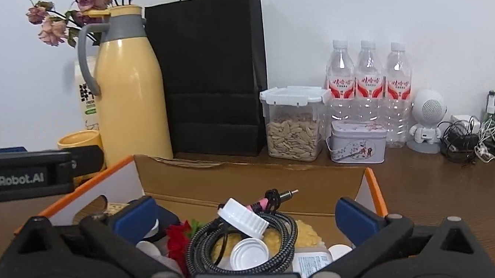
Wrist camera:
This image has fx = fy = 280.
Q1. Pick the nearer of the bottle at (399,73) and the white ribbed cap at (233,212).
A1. The nearer one is the white ribbed cap.

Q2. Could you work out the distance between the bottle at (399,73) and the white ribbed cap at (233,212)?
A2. Straight line: 0.477 m.

